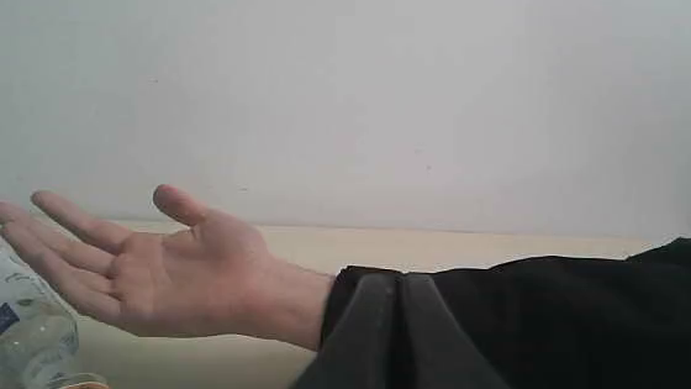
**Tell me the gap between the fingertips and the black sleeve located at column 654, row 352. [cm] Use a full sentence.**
The separation between the fingertips and the black sleeve located at column 654, row 352 measures 23.4 cm.

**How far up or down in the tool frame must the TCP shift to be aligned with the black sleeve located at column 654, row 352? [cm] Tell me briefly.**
It's 12.7 cm down in the gripper's frame.

